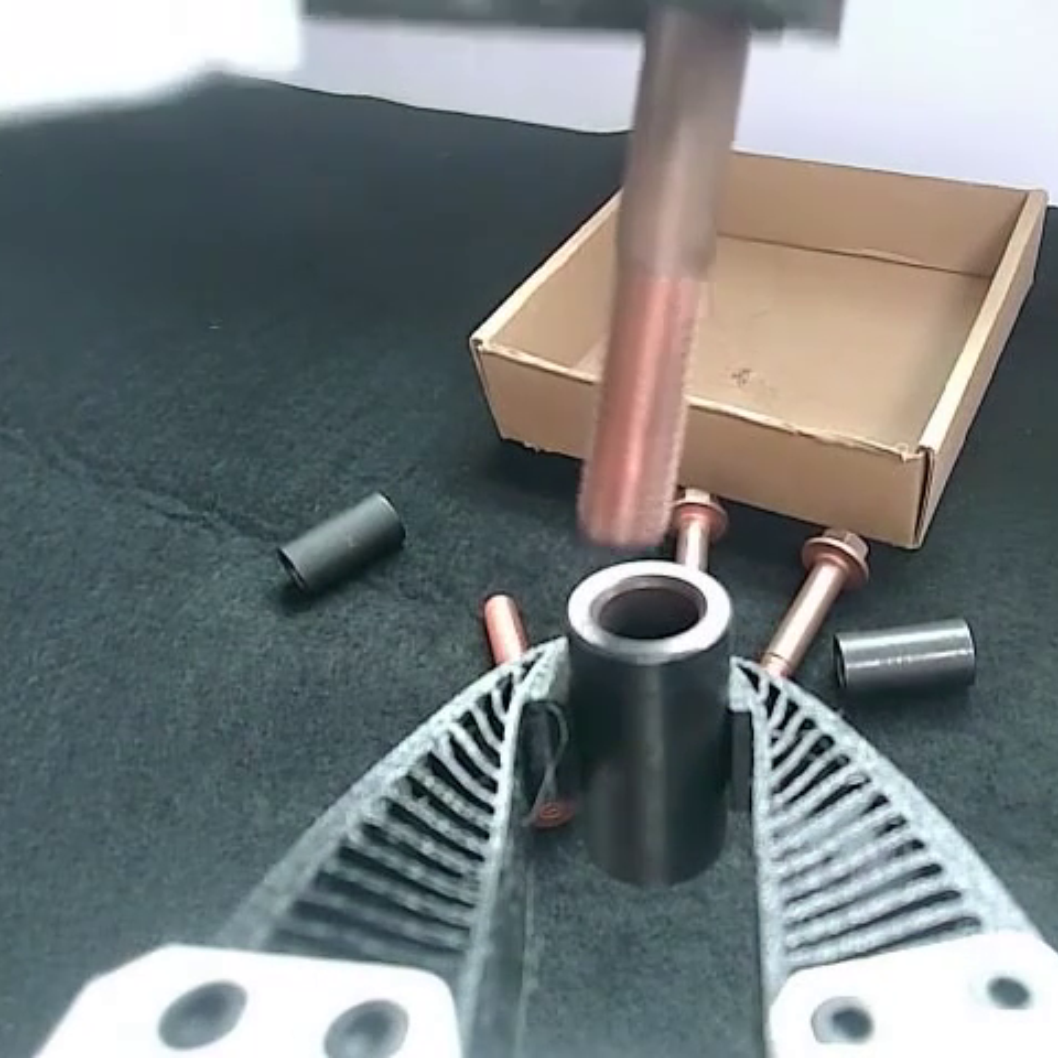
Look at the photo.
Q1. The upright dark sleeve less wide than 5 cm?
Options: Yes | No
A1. Yes

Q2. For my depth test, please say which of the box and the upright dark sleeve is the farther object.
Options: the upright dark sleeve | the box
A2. the box

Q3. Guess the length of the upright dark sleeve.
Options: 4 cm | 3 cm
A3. 4 cm

